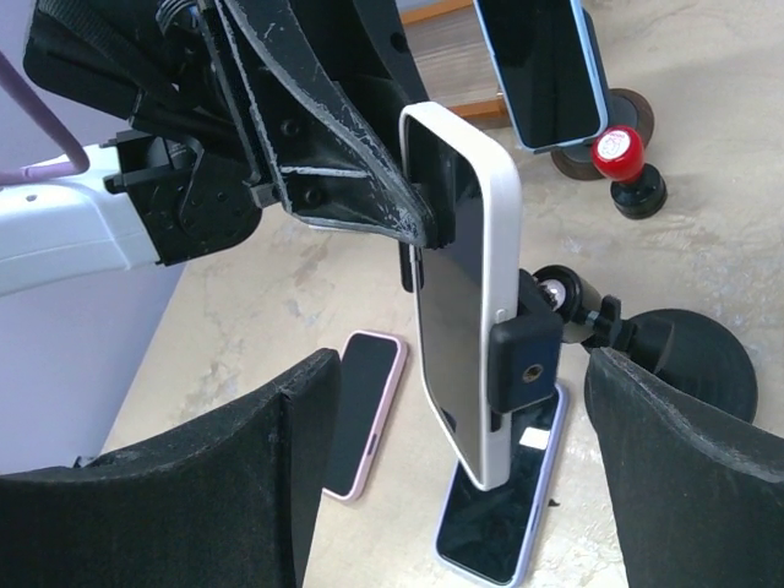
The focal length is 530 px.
Query: For 'the gripper does not have the red knob on its ___ side' to be accurate in the camera view, which word goes in the blank, left or right?
[A] left [B] right
Result: [A] left
Query: Adding atmospheric haze in post, where far objects fade toward gray, which of the edge-on phone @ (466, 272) or the red knob would fade more toward gray?
[A] the edge-on phone [B] the red knob
Result: [B] the red knob
Query: To bring the edge-on phone horizontally closer to the red knob, is moving it rightward in the image the wrong way?
[A] no [B] yes
Result: [A] no
Query: Rotate this image 180 degrees: would the edge-on phone then appear lower than the red knob?
[A] no [B] yes
Result: [A] no
